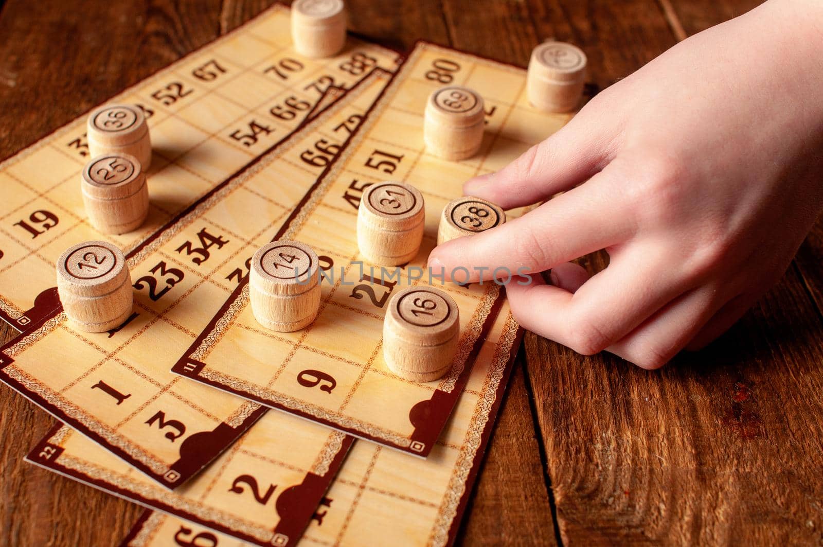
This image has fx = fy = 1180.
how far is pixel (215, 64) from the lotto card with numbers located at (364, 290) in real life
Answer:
17.3cm.
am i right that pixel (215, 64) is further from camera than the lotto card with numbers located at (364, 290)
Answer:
Yes.
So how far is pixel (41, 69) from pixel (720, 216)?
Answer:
32.6cm.
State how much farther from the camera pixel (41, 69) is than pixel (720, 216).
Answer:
15.7cm.
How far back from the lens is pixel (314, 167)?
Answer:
50.3cm.
